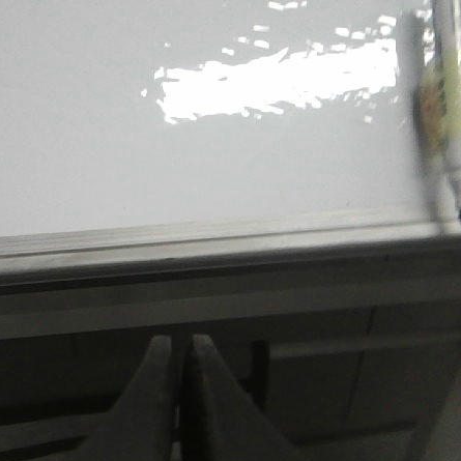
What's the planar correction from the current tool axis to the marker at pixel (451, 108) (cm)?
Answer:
You'd move 13.3 centimeters to the right and 3.9 centimeters up.
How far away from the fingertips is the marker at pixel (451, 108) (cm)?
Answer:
20.8 centimeters in a straight line.
